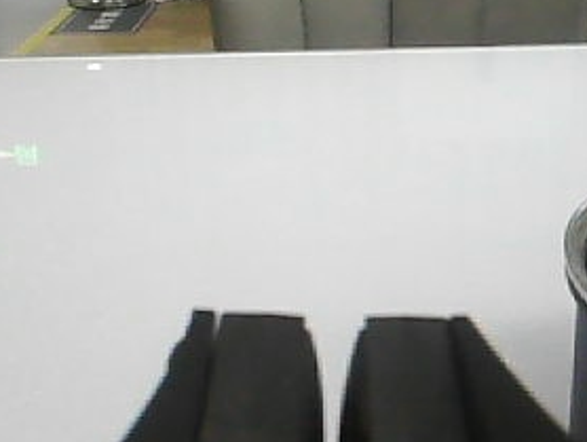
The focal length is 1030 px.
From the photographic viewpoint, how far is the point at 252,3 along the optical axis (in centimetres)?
122.1

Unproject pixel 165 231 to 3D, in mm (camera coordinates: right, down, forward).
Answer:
(-71, 6, 584)

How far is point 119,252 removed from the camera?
563 mm

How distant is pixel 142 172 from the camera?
2.165ft

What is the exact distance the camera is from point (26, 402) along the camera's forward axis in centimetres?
44.6

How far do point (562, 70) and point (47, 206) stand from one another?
41.6cm

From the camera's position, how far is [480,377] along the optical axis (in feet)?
0.329

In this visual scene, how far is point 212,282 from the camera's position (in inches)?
20.90

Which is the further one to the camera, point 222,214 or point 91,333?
point 222,214

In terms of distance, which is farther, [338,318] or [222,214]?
[222,214]

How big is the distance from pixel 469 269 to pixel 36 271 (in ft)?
0.734

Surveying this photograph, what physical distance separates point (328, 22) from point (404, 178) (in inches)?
27.61

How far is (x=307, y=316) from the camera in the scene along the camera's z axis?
49.9cm

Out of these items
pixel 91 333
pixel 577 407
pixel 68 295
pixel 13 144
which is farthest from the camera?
pixel 13 144

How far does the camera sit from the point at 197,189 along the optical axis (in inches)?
24.84

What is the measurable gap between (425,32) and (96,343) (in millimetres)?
917

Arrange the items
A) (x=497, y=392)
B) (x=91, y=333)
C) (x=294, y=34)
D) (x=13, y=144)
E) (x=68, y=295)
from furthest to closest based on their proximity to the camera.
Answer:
(x=294, y=34)
(x=13, y=144)
(x=68, y=295)
(x=91, y=333)
(x=497, y=392)

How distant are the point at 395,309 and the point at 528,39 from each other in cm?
82.1

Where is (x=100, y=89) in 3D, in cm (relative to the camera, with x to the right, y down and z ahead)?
(-14.9, -10.1, 80.1)

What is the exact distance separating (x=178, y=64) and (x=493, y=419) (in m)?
0.782

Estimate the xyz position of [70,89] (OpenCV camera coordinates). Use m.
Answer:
(-0.172, -0.102, 0.803)

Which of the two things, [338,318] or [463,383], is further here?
[338,318]

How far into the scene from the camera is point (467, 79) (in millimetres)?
791
